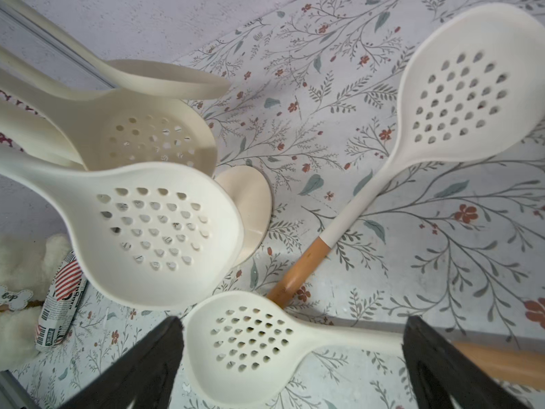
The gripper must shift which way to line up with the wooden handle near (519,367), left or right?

right

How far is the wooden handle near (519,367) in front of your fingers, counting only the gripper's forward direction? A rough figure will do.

25 millimetres

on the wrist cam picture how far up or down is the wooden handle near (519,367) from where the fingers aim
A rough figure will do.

67 millimetres down

